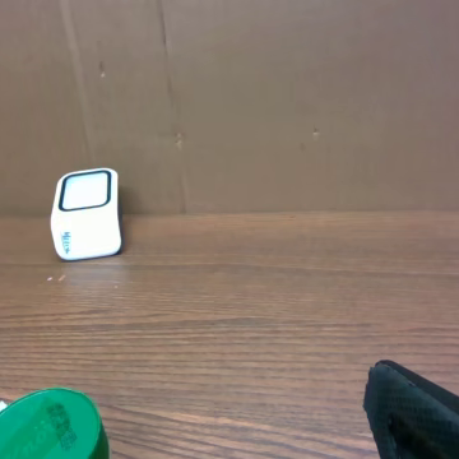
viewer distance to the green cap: 21.6cm
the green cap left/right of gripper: left
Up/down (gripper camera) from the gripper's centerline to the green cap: down
